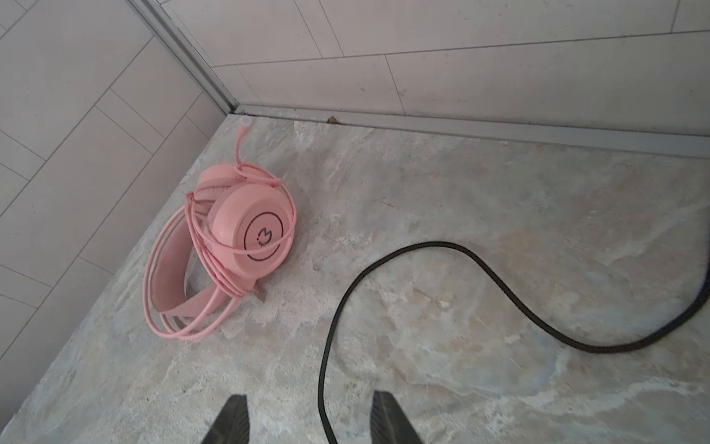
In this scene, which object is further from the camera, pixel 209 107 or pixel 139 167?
pixel 209 107

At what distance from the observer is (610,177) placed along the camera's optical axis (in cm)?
31.4

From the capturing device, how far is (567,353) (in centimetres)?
26.5

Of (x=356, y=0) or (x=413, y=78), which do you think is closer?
(x=356, y=0)

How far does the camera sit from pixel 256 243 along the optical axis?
358 millimetres

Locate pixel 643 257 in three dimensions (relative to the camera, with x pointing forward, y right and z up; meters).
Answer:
(0.278, 0.201, -0.023)

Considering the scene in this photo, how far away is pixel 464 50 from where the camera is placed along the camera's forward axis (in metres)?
0.360

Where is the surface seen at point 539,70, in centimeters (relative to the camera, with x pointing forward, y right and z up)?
(34.1, 16.5, 13.0)

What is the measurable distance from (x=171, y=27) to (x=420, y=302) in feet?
1.948

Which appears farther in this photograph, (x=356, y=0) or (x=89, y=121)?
(x=89, y=121)

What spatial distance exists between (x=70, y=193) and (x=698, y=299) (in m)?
0.745

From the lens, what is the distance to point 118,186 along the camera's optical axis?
22.53 inches

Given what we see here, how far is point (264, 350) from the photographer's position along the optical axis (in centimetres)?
35.8

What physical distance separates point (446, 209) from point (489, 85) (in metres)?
0.134

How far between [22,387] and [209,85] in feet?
1.954

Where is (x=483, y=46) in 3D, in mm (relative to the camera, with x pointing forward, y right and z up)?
(348, 119, 157)

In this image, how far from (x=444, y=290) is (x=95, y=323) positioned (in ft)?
1.718

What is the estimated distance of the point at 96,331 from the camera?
19.16 inches

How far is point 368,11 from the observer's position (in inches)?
14.60

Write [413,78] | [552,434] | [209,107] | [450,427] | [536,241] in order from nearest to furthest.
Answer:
1. [552,434]
2. [450,427]
3. [536,241]
4. [413,78]
5. [209,107]

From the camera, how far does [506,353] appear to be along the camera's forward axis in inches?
10.95

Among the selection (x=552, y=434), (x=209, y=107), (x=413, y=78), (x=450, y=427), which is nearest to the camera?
(x=552, y=434)

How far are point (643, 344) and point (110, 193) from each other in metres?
0.705
